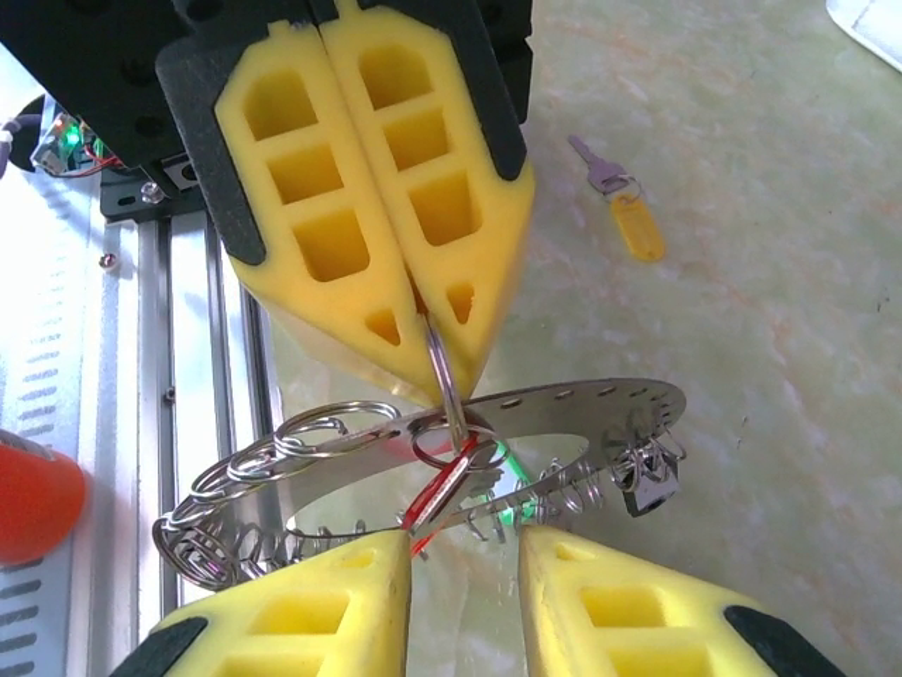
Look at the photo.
If the gripper moves 20in straight forward, do its fingertips undershoot the position level with the silver key at (606,175)? (Y/N)
=> N
If the gripper travels 6in the way it's pointing, do its fingertips stop short of the point level with the yellow-tagged key at (630,212)? (Y/N)
=> Y
